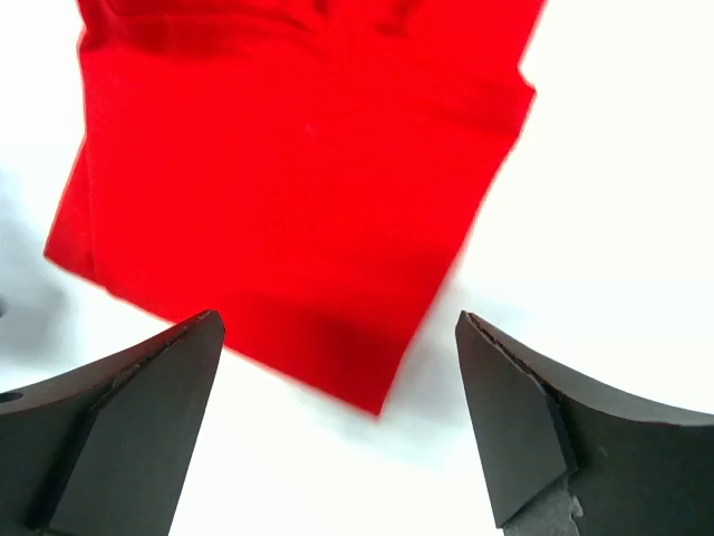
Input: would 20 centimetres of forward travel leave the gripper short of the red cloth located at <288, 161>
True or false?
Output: false
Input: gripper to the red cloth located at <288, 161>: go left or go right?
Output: Hmm, left.
